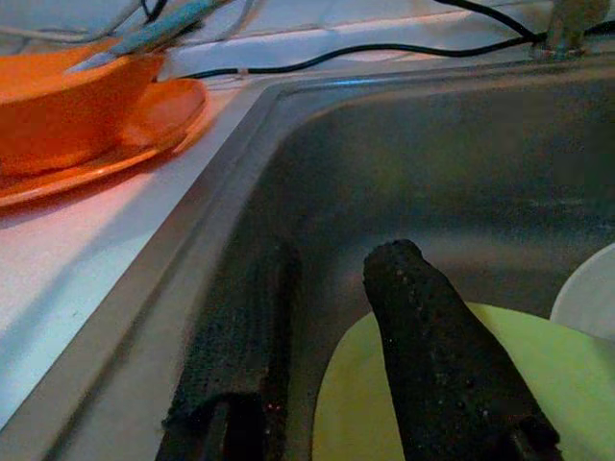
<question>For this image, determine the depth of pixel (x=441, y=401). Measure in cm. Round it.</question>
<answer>6 cm</answer>
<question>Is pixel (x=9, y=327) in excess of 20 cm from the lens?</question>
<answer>no</answer>
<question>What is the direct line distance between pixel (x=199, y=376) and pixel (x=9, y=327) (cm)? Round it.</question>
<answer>13 cm</answer>
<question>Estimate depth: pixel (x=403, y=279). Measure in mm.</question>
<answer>82 mm</answer>
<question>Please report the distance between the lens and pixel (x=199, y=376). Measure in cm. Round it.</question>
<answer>6 cm</answer>
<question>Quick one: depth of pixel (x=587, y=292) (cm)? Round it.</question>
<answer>29 cm</answer>
